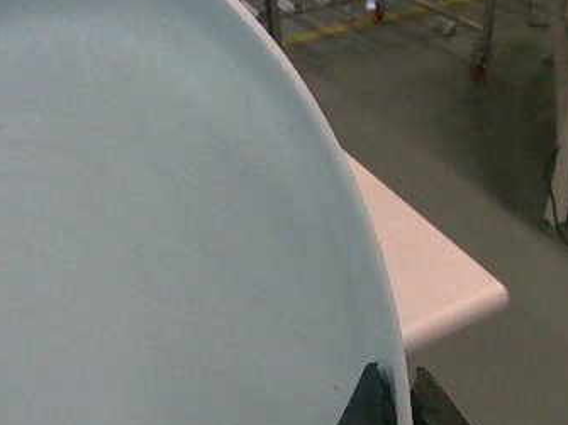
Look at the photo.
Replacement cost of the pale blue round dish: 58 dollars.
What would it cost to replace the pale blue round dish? Replacing it would cost 58 dollars.
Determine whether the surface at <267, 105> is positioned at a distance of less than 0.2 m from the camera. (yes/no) Yes.
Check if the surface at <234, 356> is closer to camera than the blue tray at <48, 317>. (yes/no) Yes.
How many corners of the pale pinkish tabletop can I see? One corner of the tabletop is visible.
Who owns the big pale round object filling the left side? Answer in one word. Unknown
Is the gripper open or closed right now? Closed, pinching a rim
